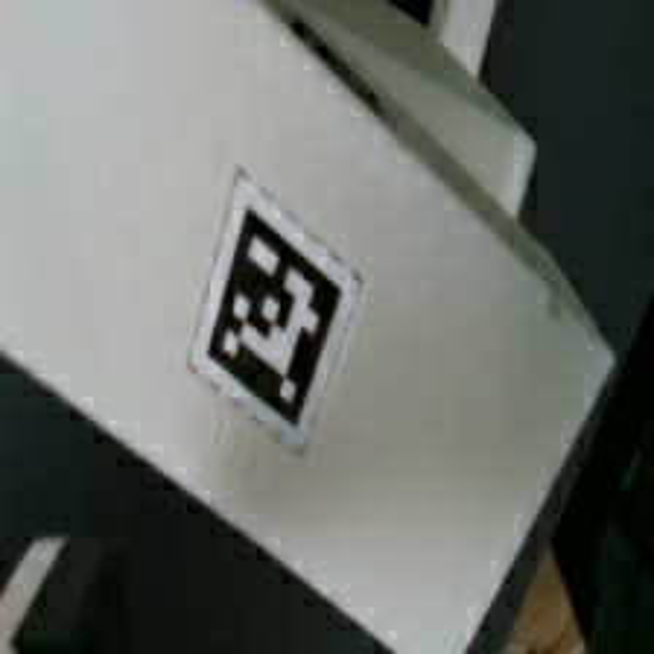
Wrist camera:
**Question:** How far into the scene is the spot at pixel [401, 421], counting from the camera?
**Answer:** 0.092 m

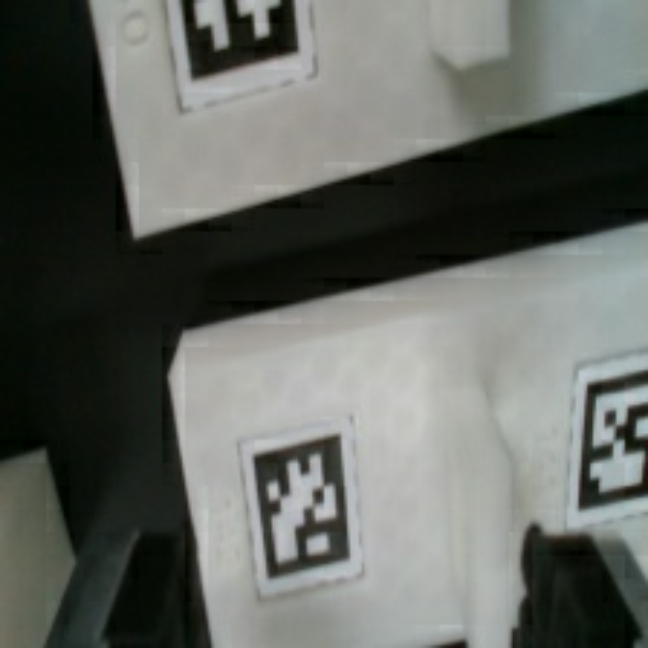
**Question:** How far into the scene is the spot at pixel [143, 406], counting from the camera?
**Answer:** 0.111 m

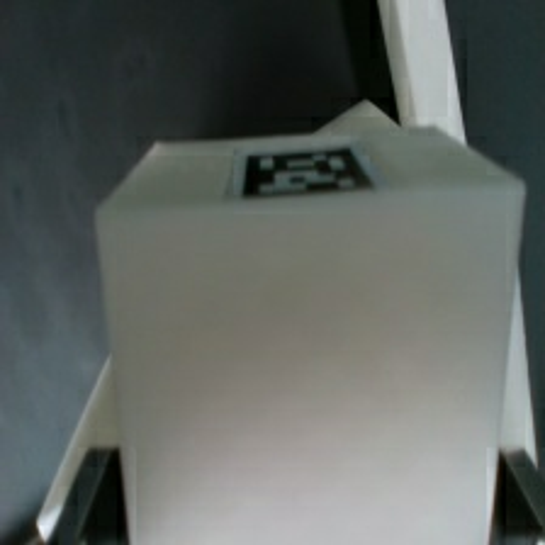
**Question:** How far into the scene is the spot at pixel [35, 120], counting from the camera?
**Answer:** 0.209 m

